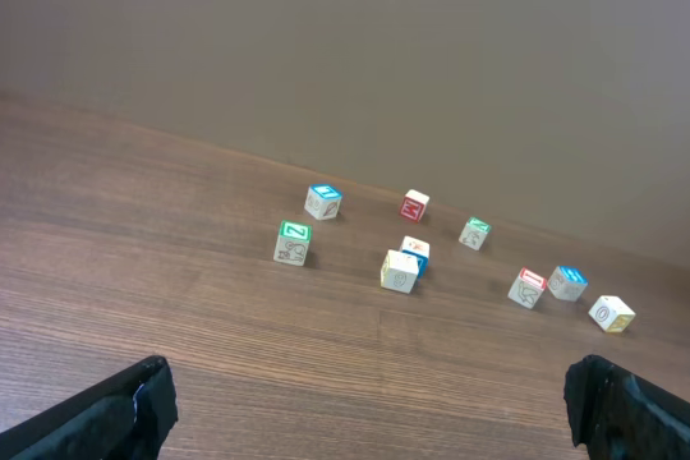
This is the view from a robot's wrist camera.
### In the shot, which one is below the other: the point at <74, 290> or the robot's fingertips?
The robot's fingertips.

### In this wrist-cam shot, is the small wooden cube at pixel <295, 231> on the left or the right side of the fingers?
Left.

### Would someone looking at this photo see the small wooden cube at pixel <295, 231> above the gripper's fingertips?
Yes.

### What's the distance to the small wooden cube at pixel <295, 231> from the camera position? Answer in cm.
About 40.0 centimetres.

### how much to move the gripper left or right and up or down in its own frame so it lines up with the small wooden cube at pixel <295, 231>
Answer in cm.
Left by 7.9 centimetres / down by 10.4 centimetres.

